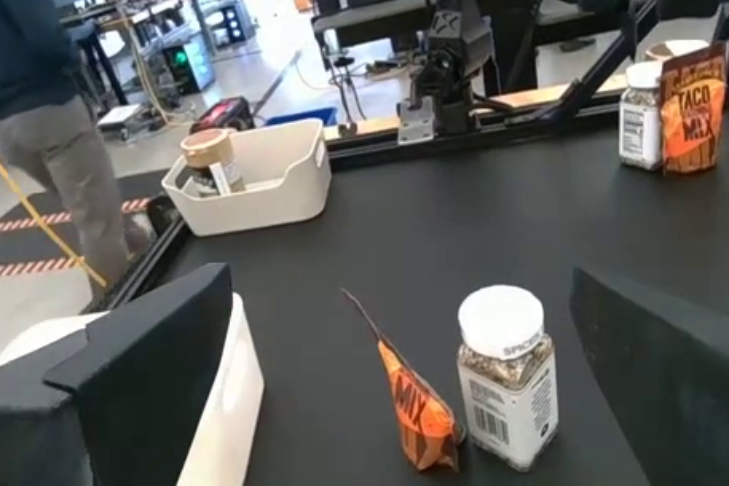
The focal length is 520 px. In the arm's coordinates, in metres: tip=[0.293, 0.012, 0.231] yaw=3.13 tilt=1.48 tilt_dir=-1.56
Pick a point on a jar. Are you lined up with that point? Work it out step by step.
Jar: pixel (508, 375)
Spot straight below the gripper: below the image
Error right in the image ≈ 0.036 m
Error up in the image ≈ 0.116 m
Image right, in the arm's axes = (cos(yaw), sin(yaw)) = (cos(3.13), sin(3.13)) = (-1.000, 0.012)
Image up, in the arm's axes = (-sin(yaw), cos(yaw)) = (-0.012, -1.000)
Move = error right × image right + error up × image up = 0.036 × (-1.000, 0.012) + 0.116 × (-0.012, -1.000) = (-0.037, -0.116) m
Goal = tip + move = (0.293, 0.012) + (-0.037, -0.116) = (0.256, -0.104) m
Distance to move = √((-0.037)² + (-0.116)²) = 0.122 m
Lined up (within 0.02 m)? 0.122 ≥ 0.02, so no
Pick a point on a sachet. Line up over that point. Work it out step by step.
Sachet: pixel (412, 407)
Spot straight below the gripper: below the image
Error right in the image ≈ -0.021 m
Error up in the image ≈ 0.139 m
Image right, in the arm's axes = (cos(yaw), sin(yaw)) = (cos(3.13), sin(3.13)) = (-1.000, 0.012)
Image up, in the arm's axes = (-sin(yaw), cos(yaw)) = (-0.012, -1.000)
Move = error right × image right + error up × image up = -0.021 × (-1.000, 0.012) + 0.139 × (-0.012, -1.000) = (0.019, -0.139) m
Goal = tip + move = (0.293, 0.012) + (0.019, -0.139) = (0.312, -0.127) m
Distance to move = √(0.019² + (-0.139)²) = 0.140 m
Already lined up (within 0.02 m)? 0.140 ≥ 0.02, so no
